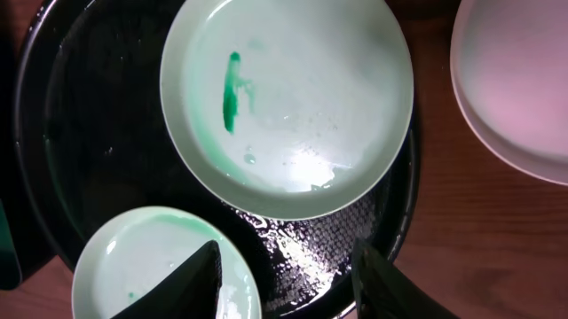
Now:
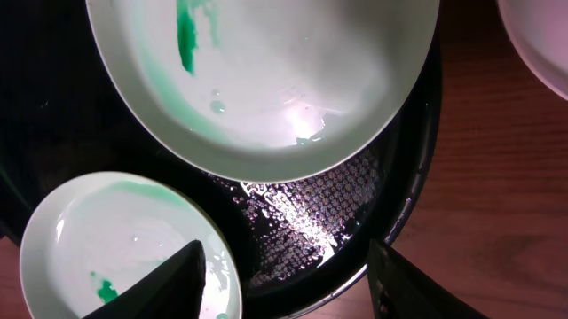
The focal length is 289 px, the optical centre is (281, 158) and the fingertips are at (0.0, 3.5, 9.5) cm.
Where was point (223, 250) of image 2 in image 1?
[246, 275]
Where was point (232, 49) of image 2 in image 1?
[264, 116]
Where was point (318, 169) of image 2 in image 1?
[328, 210]
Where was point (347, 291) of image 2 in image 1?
[346, 316]
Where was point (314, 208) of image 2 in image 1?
[323, 242]
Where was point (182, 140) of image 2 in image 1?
[219, 183]
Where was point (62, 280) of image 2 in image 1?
[103, 297]
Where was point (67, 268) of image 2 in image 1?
[109, 286]
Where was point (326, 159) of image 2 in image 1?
[334, 202]
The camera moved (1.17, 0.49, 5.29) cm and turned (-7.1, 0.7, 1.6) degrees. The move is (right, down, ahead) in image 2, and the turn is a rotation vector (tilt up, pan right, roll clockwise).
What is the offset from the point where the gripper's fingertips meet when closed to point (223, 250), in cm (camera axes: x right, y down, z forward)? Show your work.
Match in image 1: (246, 275)
Lens distortion: small
With the camera's turn undone = (246, 275) rotated by (7.1, -0.7, -1.6) degrees = (247, 236)
Parallax in x = 247 - 223 = 24 px
Pixels from centre = 247 - 281 = -34 px
Depth = (focal length · move right - pixels from centre · move ahead) / parallax = (289 · 1.17 - (-34) · 5.29) / 24 = (338.13 - (-179.86)) / 24 = 517.99 / 24 = 21.6 cm
Right of the camera = (x - centre x) · depth / focal length = (223 - 281) · 21.6 / 289 = -4.3 cm
Down from the camera = (y - centre y) · depth / focal length = (250 - 158) · 21.6 / 289 = 6.9 cm
Offset = (right, down, depth) - fingertips = (-4.3, 6.9, 21.6) - (0.0, 3.5, 9.5) = (-4.3, 3.4, 12.1) cm
Between the fingers? no
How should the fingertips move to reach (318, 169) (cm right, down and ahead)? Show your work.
Match in image 1: (328, 210)
Lens distortion: small
With the camera's turn undone = (328, 210) rotated by (7.1, -0.7, -1.6) degrees = (325, 172)
Parallax in x = 325 - 318 = 7 px, too small to triangulate
Estimated depth ≈ 16.8 cm
Right of the camera = (x - centre x) · depth / focal length = (318 - 281) · 16.8 / 289 = 2.2 cm
Down from the camera = (y - centre y) · depth / focal length = (169 - 158) · 16.8 / 289 = 0.6 cm
Offset = (right, down, depth) - fingertips = (2.2, 0.6, 16.8) - (0.0, 3.5, 9.5) = (2.2, -2.9, 7.3) cm
Between the fingers? no
